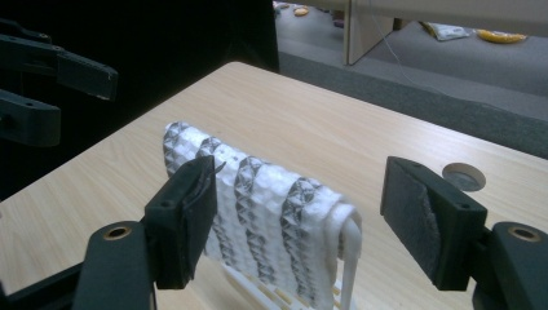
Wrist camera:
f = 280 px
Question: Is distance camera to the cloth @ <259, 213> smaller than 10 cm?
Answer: no

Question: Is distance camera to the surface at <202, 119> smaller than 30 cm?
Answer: no

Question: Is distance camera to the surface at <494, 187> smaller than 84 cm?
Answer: yes

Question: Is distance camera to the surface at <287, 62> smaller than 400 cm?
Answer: yes

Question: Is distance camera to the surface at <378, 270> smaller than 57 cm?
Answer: yes

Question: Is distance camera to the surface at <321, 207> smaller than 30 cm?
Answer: yes

